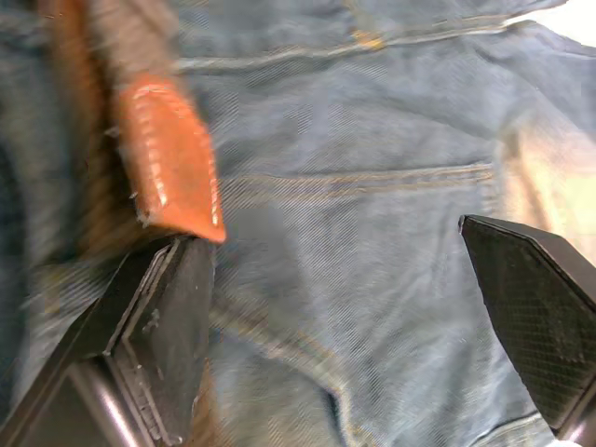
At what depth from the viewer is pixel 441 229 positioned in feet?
0.727

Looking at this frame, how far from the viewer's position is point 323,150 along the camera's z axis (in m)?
0.188

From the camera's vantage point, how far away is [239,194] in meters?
0.157

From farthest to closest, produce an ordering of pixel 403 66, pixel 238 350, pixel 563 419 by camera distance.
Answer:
pixel 403 66
pixel 238 350
pixel 563 419

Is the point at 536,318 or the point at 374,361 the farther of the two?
the point at 374,361

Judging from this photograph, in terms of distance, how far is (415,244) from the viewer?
0.686 ft

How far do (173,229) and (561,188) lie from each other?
1.098 ft

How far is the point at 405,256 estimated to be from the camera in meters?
0.204

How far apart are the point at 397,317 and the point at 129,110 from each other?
0.521 feet

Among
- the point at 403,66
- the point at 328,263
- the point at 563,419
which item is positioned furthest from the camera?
the point at 403,66

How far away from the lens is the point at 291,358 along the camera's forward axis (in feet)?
0.496

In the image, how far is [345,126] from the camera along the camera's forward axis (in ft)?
0.654

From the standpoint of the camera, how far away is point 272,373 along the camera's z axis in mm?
145

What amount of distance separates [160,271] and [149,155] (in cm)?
2.9

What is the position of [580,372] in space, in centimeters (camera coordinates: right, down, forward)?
(4.9, 2.7, 6.3)

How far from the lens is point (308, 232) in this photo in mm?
173

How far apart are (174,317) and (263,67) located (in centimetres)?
14.5

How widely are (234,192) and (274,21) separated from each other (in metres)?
0.098

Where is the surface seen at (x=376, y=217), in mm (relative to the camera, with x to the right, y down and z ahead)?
(43, -1, 199)

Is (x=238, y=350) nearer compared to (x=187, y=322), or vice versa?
(x=187, y=322)

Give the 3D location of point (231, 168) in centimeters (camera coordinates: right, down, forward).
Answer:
(-2.8, -2.2, 15.8)

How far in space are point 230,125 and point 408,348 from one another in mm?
142

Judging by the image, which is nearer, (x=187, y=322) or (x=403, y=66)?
(x=187, y=322)
